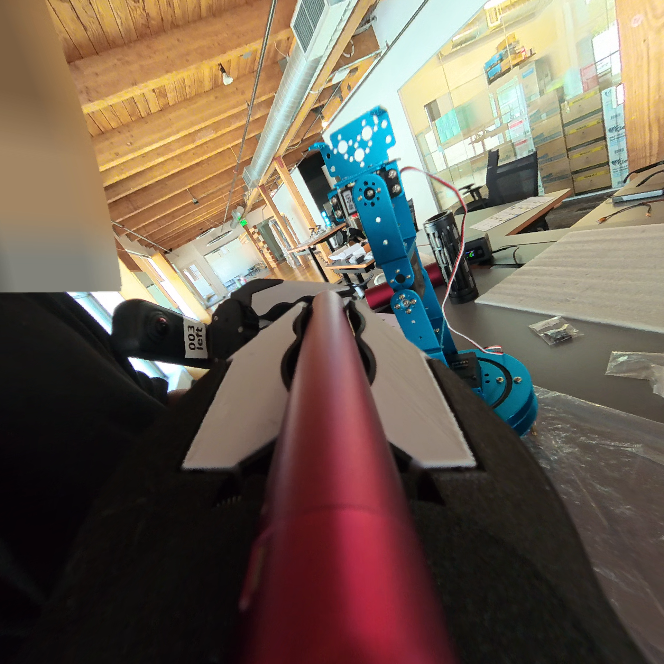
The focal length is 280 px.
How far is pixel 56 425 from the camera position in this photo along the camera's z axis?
213 millimetres

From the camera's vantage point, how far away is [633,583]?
0.591ft

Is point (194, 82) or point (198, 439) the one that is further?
point (194, 82)

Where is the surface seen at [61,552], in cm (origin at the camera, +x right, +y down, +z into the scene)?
(-18.1, 14.7, 18.6)

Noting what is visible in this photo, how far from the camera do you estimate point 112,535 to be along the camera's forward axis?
5.2 cm

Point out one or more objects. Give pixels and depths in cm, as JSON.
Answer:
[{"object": "red screwdriver", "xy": [323, 449], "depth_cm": 5.4}]

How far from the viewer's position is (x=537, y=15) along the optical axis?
292.9 cm

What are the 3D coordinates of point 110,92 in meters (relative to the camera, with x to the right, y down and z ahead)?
(-2.043, -2.216, 2.574)

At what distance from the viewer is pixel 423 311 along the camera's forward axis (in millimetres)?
231

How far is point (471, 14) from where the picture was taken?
330.0 cm

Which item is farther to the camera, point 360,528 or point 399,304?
point 399,304

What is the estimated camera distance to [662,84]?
1601 millimetres

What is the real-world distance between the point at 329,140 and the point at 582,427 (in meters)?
0.35

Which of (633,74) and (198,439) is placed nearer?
(198,439)

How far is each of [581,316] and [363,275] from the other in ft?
13.24

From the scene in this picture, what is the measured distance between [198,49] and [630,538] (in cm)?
422.0

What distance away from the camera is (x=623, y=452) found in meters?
0.24

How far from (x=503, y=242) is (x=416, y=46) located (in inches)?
200.47
